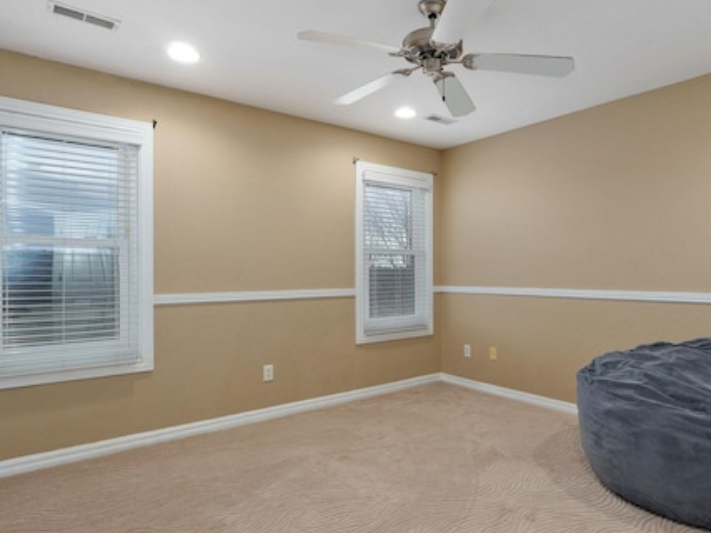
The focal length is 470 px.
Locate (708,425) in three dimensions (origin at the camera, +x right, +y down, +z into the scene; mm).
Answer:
(1567, 706, 1933)

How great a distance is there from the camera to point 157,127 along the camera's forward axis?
3439 millimetres

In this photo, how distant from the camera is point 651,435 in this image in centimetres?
209

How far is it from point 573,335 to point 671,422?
5.73 ft

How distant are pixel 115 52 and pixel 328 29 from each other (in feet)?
4.37

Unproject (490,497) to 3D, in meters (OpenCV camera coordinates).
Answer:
(0.72, 1.21, 2.42)

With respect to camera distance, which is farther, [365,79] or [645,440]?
[365,79]

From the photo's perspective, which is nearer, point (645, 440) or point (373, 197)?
point (645, 440)

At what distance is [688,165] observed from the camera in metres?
3.02

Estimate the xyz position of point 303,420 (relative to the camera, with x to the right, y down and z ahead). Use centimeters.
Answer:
(-39, 121, 380)

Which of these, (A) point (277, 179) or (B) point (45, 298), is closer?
(B) point (45, 298)

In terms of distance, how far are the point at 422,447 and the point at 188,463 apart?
1.47m

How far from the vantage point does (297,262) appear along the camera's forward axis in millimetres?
4061

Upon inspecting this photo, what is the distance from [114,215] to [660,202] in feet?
12.5

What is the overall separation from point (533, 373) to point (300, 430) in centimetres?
206

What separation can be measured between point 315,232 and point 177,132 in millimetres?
1306

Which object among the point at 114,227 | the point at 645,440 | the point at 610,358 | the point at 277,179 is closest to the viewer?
the point at 645,440

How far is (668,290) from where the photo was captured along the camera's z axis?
3140 mm

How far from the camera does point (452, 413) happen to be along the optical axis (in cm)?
382

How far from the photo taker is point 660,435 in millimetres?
2059

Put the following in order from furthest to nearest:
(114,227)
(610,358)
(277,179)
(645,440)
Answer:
(277,179)
(114,227)
(610,358)
(645,440)

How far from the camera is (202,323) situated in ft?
11.8

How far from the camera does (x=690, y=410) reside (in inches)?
79.2
